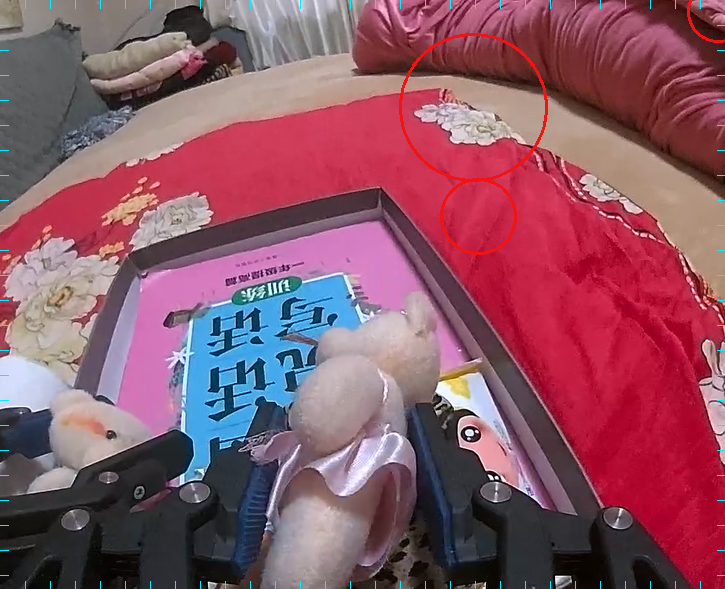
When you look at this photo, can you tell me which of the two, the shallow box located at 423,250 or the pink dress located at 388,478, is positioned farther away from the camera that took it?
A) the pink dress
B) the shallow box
B) the shallow box
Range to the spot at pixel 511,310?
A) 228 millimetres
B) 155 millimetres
A) 228 millimetres
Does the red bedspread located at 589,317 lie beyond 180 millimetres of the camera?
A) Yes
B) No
A) Yes
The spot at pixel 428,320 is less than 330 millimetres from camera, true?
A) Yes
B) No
A) Yes
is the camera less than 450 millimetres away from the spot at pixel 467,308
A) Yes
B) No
A) Yes
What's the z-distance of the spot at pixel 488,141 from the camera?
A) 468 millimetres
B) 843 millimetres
A) 468 millimetres
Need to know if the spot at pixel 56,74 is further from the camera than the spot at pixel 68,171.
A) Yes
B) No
A) Yes
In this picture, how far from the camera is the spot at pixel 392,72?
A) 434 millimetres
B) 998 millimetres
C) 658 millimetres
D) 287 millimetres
B) 998 millimetres
